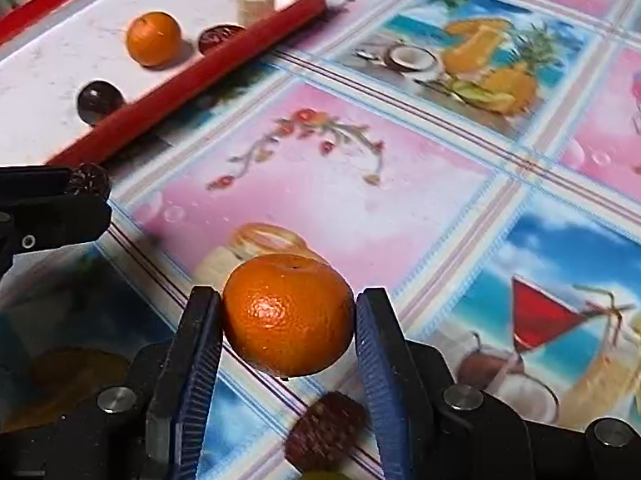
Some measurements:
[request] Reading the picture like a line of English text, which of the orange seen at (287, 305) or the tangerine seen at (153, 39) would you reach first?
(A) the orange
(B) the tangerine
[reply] (B) the tangerine
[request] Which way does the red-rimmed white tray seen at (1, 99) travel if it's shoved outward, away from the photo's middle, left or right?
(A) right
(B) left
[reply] (B) left
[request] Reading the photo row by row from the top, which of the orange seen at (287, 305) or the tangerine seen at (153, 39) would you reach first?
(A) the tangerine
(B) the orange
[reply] (A) the tangerine
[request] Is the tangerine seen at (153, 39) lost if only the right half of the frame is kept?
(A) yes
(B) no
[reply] (A) yes
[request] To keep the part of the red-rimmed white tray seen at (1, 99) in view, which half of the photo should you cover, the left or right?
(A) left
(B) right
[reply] (B) right
